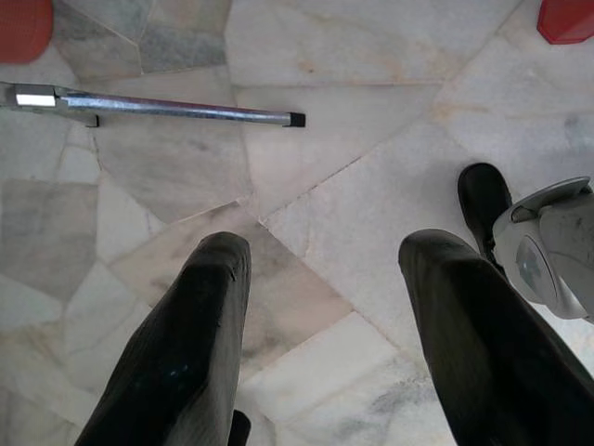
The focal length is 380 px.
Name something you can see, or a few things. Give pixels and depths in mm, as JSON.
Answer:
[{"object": "floor", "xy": [354, 84], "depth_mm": 615}]

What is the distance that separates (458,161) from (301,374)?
47.9 centimetres

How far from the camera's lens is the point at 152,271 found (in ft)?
2.479

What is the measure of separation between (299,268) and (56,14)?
0.655m

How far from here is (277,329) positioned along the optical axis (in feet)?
2.357

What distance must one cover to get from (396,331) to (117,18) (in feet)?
2.456

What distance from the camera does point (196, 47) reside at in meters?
0.651

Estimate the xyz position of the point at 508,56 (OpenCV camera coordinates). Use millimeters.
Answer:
(312, -255, 570)

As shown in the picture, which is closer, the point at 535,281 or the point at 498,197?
the point at 535,281

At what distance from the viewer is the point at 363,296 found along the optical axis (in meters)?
0.671

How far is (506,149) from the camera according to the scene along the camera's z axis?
0.593 meters

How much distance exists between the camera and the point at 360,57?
0.606 metres

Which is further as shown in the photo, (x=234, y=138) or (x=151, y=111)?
(x=234, y=138)

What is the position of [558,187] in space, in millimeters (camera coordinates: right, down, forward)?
(200, -29, 294)

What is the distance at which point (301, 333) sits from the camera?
70.8 cm

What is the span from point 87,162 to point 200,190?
0.250 metres

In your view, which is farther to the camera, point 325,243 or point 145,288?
point 145,288

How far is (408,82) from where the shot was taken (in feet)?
1.970
